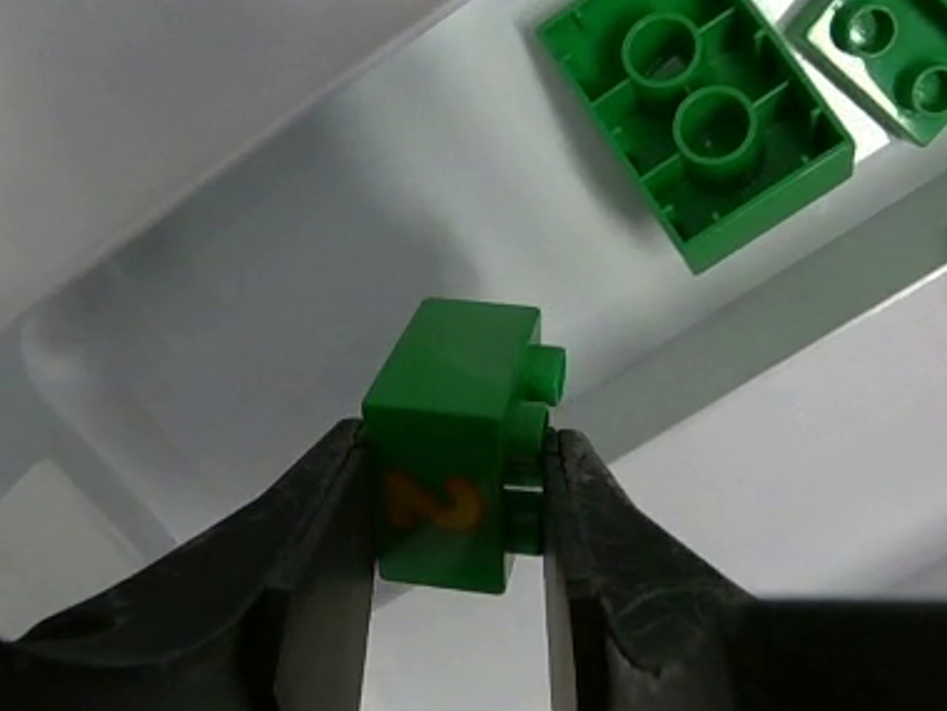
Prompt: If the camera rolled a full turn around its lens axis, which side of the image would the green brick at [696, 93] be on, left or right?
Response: right

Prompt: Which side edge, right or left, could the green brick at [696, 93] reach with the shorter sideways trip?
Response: right

